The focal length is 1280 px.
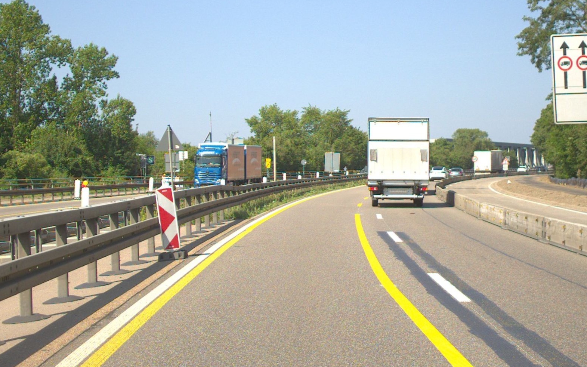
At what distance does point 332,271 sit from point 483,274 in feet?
7.07

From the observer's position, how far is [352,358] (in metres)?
10.2

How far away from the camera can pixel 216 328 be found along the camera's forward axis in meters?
12.1

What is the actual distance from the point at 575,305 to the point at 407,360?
4485 mm

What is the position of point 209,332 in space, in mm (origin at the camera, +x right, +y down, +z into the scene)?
(-760, 1342, 11626)

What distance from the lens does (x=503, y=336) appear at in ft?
37.3

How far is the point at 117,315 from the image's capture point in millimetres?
13025

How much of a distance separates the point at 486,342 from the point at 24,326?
459 cm

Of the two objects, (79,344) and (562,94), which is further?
(562,94)

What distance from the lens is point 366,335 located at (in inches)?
448

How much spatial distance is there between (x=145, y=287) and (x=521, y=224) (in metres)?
16.6

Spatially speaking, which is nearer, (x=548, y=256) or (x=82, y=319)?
(x=82, y=319)

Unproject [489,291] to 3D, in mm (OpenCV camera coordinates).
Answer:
(2394, 1311, 15664)

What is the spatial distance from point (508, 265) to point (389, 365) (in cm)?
1013

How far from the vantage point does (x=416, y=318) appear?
1281 centimetres

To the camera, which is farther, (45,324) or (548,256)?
(548,256)

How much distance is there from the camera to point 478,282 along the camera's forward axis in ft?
55.0

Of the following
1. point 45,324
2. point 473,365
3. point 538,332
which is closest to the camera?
point 473,365

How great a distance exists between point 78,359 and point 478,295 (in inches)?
254

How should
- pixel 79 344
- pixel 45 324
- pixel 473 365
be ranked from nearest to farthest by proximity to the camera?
pixel 473 365 < pixel 79 344 < pixel 45 324

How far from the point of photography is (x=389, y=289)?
15.8 metres

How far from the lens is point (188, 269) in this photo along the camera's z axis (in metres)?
18.5

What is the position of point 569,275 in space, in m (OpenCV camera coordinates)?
(3.83, 1.27, 17.72)
